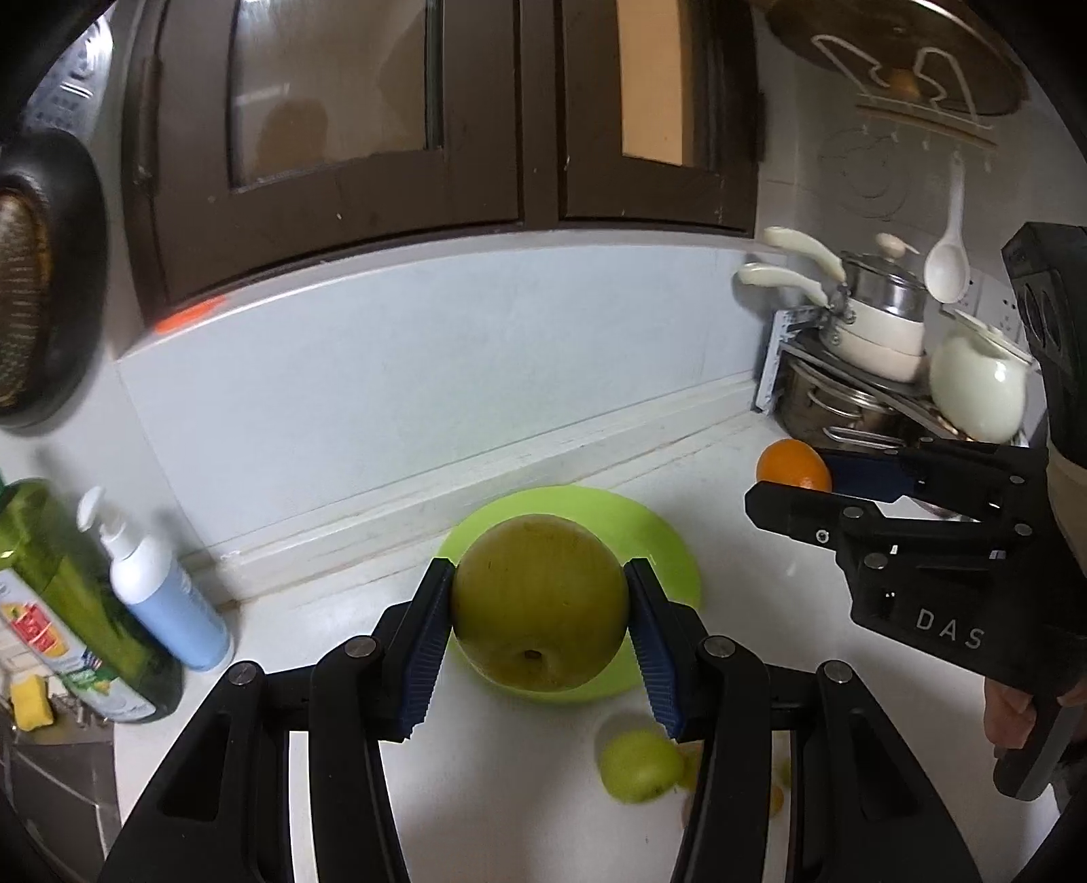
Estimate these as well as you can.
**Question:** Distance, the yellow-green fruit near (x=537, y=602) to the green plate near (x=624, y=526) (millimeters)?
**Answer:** 301 mm

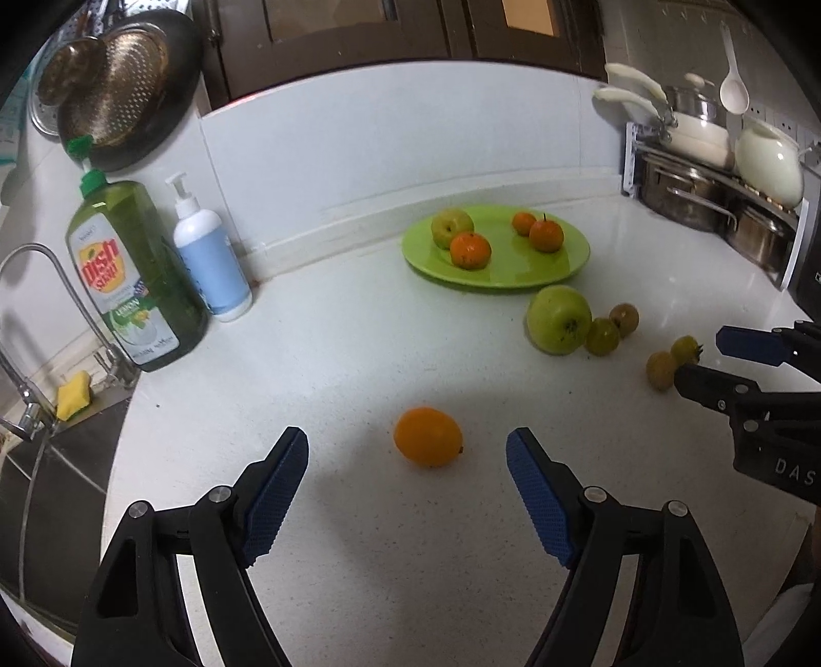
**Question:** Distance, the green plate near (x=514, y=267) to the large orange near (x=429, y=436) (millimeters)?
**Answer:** 225 mm

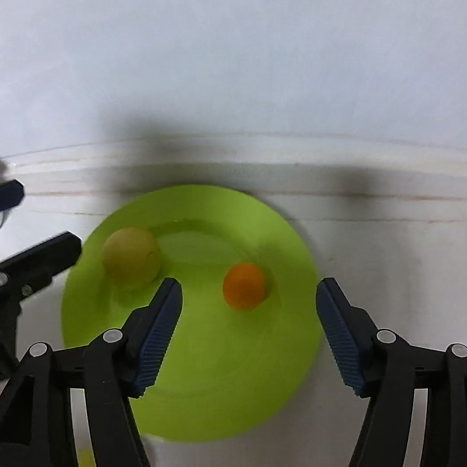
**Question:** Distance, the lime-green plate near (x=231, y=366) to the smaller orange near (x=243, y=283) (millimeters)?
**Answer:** 66 mm

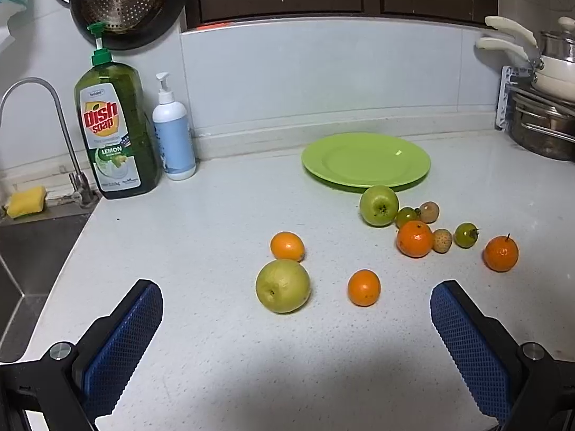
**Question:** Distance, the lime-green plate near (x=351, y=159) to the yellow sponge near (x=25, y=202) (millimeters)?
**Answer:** 662 mm

